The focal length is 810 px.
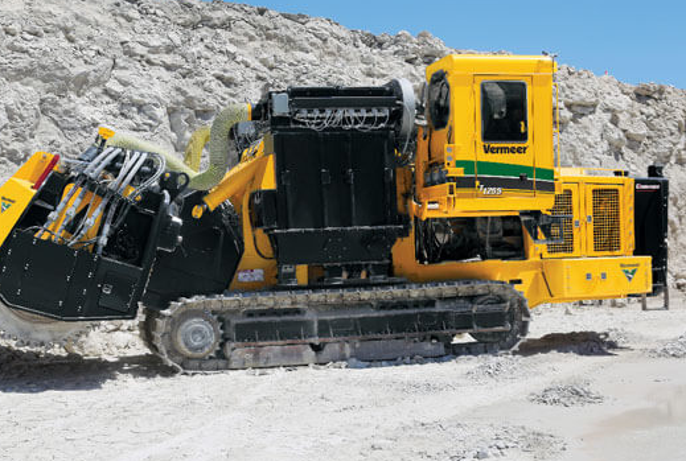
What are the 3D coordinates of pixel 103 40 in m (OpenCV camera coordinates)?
(-4.35, -3.46, 14.83)

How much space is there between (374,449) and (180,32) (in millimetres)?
13159

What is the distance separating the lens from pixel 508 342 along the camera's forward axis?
943 cm

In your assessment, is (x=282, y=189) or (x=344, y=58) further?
(x=344, y=58)

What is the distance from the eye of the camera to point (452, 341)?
32.3ft

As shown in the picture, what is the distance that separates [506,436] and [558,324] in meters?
8.44

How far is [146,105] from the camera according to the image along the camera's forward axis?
47.3ft

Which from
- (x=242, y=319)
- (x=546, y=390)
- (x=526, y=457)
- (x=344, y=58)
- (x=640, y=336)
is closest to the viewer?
(x=526, y=457)

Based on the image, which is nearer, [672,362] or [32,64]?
[672,362]

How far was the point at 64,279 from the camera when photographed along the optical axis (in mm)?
8003

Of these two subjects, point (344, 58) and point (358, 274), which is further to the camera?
point (344, 58)

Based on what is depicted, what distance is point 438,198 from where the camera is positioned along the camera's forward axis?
29.5ft

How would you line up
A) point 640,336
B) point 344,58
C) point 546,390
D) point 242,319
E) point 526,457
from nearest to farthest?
point 526,457 < point 546,390 < point 242,319 < point 640,336 < point 344,58

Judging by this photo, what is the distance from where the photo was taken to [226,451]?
5324mm

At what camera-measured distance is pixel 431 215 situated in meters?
9.05

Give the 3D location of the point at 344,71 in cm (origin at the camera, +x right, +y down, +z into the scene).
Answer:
(3, -360, 1859)

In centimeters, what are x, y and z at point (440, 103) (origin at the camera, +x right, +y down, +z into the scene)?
(109, -141, 915)

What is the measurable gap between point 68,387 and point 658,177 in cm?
779

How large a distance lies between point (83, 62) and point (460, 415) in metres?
10.3

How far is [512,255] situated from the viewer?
9773 millimetres

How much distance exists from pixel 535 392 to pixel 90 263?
4.48 m

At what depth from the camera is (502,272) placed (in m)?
9.58

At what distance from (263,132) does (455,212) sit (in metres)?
2.31
